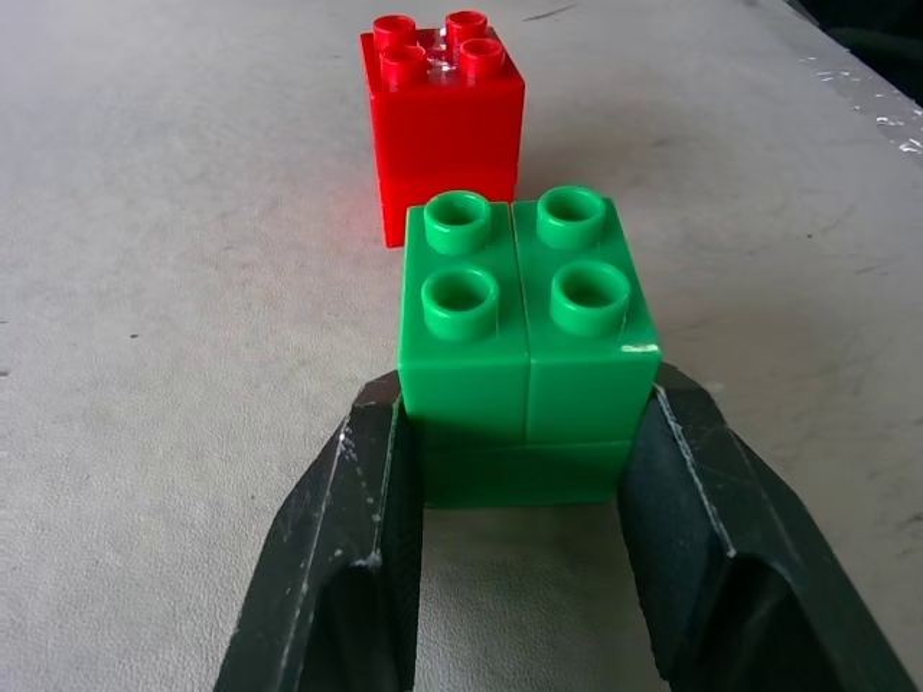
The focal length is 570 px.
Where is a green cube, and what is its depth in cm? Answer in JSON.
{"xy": [463, 346], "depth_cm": 7.3}
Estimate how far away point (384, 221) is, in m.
0.137
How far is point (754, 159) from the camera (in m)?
0.163
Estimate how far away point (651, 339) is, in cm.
7.2
